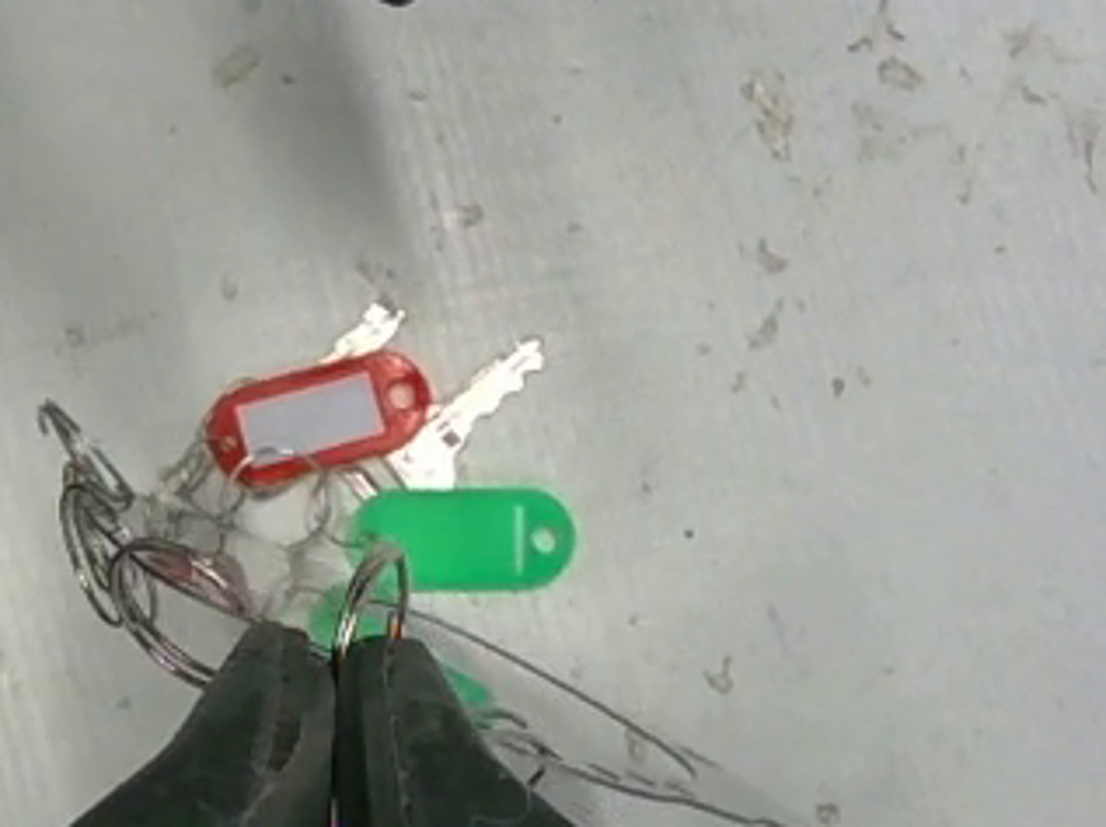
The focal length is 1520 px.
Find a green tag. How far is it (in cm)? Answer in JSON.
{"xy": [490, 539], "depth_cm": 33.1}
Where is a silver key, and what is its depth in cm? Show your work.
Pixel: (420, 462)
Opposite edges: (405, 485), (543, 347)
Span in the image = √((543 − 405)² + (485 − 347)²) = 195 px
Actual span ≈ 4.4 cm
Distance from the camera = focal length × actual span / span in the image = 1520 × 4.4 / 195 = 34.3 cm
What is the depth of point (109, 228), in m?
0.34
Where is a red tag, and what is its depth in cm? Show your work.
Pixel: (326, 416)
Opposite edges: (207, 448), (426, 391)
Span in the image = √((426 − 207)² + (448 − 391)²) = 226 px
Actual span ≈ 5.0 cm
Distance from the camera = focal length × actual span / span in the image = 1520 × 5.0 / 226 = 33.6 cm
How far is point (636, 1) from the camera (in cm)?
35.1
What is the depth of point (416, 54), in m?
0.35
